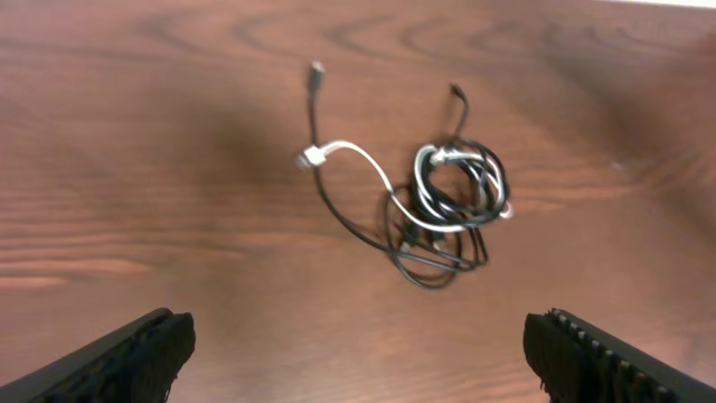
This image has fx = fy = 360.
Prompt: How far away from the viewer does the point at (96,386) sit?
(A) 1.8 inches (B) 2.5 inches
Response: B

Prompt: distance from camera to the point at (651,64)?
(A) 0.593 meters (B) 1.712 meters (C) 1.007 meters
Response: A

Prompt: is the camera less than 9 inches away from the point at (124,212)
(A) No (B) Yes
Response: A

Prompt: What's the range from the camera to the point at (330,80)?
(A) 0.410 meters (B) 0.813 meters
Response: A

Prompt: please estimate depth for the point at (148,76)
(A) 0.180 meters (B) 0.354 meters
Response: B

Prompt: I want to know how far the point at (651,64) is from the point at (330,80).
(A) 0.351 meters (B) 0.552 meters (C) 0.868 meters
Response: B

